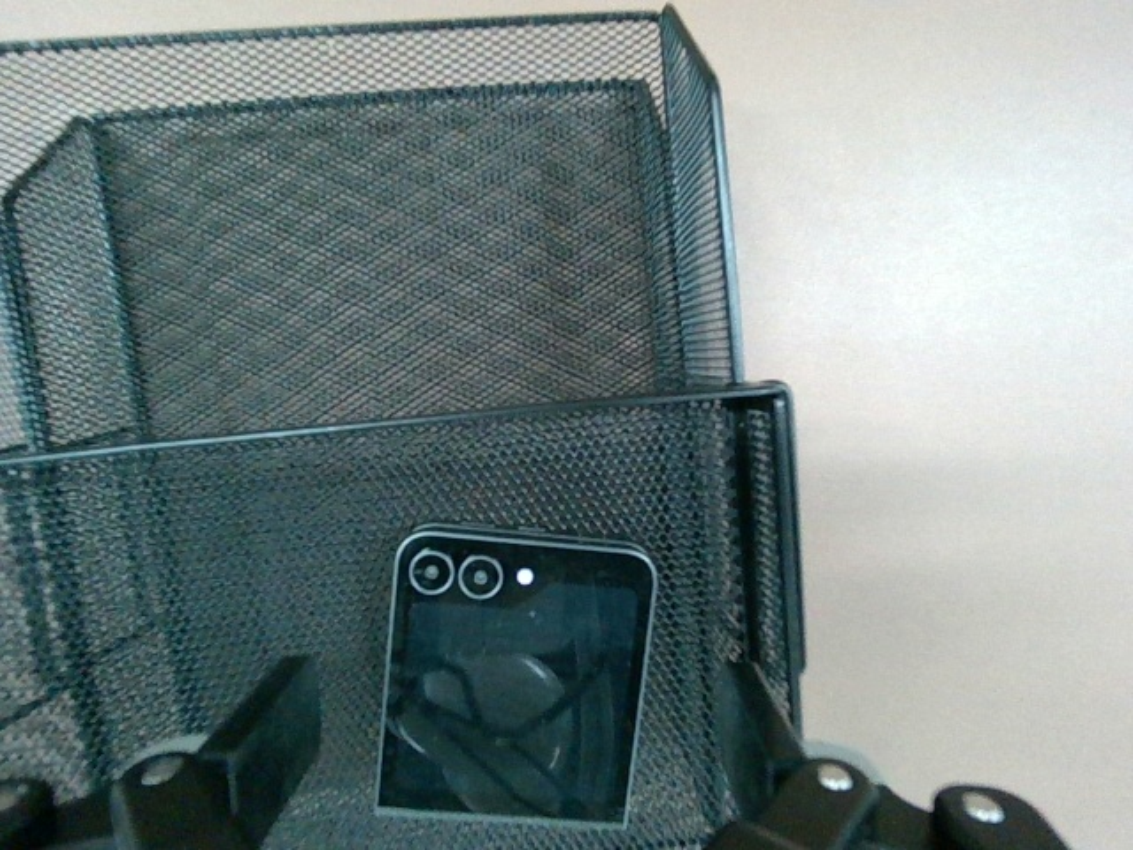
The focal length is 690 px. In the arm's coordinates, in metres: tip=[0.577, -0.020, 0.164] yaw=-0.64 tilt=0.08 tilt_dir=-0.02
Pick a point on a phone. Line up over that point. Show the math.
Phone: at (517, 663)
Going straight down, the gripper lands at: (525, 643)
Offset right in the image ≈ -0.002 m
Offset up in the image ≈ -0.006 m
Image right, in the arm's axes = (cos(yaw), sin(yaw)) = (cos(-0.64), sin(-0.64)) = (0.802, -0.597)
Image up, in the arm's axes = (-sin(yaw), cos(yaw)) = (0.597, 0.802)
Move = offset right × image right + offset up × image up = -0.002 × (0.802, -0.597) + (-0.006) × (0.597, 0.802) = (-0.005, -0.004) m
Target = tip + move = (0.577, -0.020) + (-0.005, -0.004) = (0.572, -0.024) m
Length of the move = √((-0.005)² + (-0.004)²) = 0.006 m
Lined up to begin with (within 0.02 m)? 0.006 < 0.02, so yes
